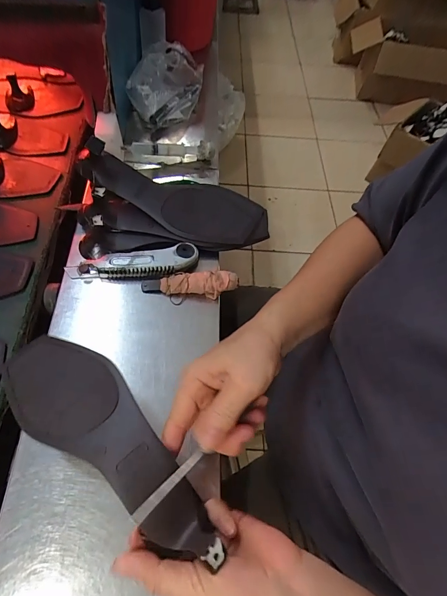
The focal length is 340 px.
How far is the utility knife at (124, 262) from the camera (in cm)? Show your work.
Opposite edges: (70, 277), (199, 254)
True size across the line of sight ≈ 16.3 cm
Apparent size = √((199 - 70)² + (277 - 254)²) = 131 px
Depth = focal length · true size / apparent size = 340 · 16.3 / 131 = 42.3 cm
